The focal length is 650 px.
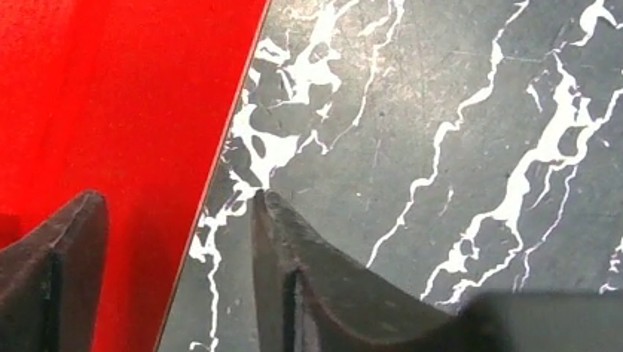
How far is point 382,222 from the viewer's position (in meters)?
0.268

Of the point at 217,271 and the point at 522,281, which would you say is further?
the point at 522,281

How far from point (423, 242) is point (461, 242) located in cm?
1.6

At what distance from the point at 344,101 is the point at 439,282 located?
85mm

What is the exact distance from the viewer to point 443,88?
25.9 centimetres

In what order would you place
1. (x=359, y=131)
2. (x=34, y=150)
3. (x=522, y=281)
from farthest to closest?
1. (x=522, y=281)
2. (x=359, y=131)
3. (x=34, y=150)

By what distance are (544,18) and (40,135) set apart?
7.82 inches

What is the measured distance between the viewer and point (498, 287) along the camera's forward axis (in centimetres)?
28.3

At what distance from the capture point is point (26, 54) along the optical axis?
0.223 meters

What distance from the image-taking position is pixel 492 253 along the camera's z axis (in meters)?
0.279

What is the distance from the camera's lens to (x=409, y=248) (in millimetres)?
273

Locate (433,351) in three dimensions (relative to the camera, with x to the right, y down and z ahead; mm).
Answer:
(8, 11, 44)

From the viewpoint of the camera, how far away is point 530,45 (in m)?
0.261

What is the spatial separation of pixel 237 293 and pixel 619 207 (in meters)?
0.158

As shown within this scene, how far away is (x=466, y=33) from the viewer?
10.07 inches

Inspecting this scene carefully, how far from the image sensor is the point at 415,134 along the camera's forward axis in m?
0.262

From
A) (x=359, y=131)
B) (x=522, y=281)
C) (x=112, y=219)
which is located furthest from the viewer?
(x=522, y=281)

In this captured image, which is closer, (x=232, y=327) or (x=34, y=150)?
(x=34, y=150)

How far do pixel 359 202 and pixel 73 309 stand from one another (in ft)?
0.562

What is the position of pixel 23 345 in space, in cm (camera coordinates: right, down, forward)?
(-3.5, 2.1, 7.5)

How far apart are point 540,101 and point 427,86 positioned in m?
0.045

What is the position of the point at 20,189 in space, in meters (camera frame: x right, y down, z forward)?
(-0.113, 0.006, 0.237)

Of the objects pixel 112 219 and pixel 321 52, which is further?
pixel 321 52
